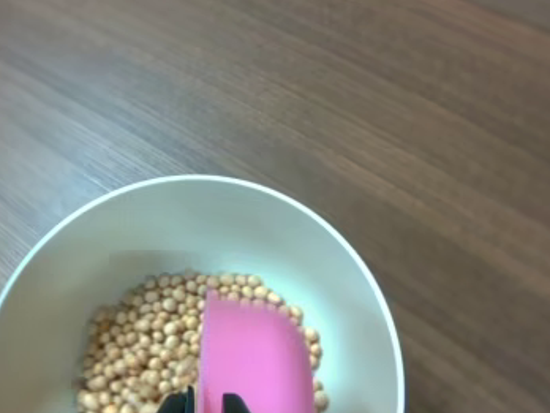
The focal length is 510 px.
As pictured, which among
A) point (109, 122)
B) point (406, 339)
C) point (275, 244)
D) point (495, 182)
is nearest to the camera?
point (275, 244)

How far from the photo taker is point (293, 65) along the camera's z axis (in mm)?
388

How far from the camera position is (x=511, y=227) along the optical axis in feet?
1.067

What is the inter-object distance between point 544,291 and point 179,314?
0.673 ft

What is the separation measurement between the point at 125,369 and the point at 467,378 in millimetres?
181

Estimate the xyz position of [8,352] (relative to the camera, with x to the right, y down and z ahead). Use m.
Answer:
(-0.115, 0.063, 0.205)

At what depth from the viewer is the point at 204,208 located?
239mm

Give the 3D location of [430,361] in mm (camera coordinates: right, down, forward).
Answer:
(84, 85, 291)

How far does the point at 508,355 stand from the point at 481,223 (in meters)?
0.078

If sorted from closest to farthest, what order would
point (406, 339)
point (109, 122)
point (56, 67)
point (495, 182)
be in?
1. point (406, 339)
2. point (495, 182)
3. point (109, 122)
4. point (56, 67)

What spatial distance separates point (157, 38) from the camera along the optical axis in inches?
16.05

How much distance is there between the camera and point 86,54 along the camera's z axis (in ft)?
1.324

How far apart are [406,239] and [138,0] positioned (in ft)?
0.966

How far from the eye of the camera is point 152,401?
23.6cm

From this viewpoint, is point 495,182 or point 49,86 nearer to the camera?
point 495,182

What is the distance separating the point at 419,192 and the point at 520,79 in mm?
112

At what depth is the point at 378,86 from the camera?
0.376 metres

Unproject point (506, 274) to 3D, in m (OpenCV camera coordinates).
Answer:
(0.131, 0.040, 0.312)

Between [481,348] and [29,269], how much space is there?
23.9 cm

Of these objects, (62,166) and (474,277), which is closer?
(474,277)

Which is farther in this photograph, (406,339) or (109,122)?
(109,122)

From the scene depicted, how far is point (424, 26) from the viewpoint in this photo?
15.73 inches

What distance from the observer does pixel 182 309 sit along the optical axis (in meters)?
0.259
